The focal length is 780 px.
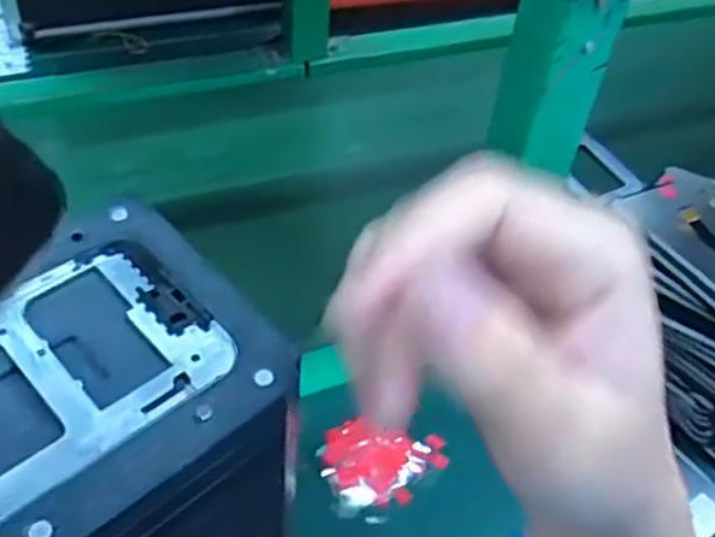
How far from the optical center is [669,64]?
125.9 cm

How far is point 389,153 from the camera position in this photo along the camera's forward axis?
80.5cm

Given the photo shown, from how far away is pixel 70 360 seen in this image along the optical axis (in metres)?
0.262

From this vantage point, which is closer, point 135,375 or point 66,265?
point 135,375

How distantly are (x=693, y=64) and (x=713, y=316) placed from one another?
2.776ft

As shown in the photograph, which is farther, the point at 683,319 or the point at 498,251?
the point at 683,319

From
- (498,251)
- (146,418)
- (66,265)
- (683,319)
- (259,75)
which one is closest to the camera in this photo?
(498,251)

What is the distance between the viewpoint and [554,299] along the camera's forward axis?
18.7cm

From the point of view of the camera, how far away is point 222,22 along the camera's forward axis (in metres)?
0.855

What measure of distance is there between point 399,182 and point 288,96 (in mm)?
145

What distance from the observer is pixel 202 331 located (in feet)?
0.891

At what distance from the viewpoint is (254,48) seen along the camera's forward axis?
86.1 centimetres

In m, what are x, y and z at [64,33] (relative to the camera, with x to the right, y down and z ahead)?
(-0.303, -0.244, 0.824)

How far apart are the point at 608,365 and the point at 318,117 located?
2.153 ft

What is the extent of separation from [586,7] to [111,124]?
20.05 inches

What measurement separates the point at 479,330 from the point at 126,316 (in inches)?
5.95

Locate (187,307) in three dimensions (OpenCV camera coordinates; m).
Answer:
(-0.060, 0.014, 0.277)

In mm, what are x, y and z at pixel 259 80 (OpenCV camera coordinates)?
(-102, -197, 823)

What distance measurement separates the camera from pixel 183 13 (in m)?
0.848

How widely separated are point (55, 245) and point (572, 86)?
0.280 meters

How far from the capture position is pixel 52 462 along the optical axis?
0.236m

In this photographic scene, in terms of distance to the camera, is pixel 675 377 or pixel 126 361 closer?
pixel 126 361

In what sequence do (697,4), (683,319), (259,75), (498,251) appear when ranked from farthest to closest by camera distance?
(697,4) > (259,75) > (683,319) > (498,251)
